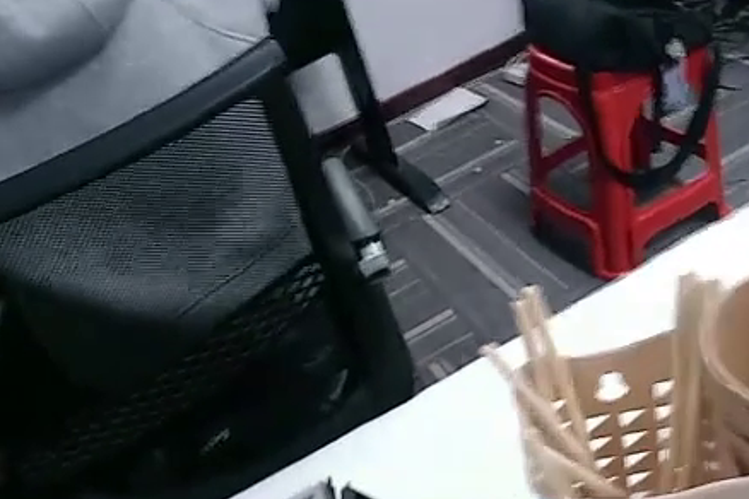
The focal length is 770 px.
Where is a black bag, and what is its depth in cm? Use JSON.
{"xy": [616, 23], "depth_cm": 132.6}
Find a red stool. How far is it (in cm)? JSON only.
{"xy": [616, 224], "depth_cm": 151.4}
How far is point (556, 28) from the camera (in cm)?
141.0
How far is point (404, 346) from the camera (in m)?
0.967
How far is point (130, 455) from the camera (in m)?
0.884
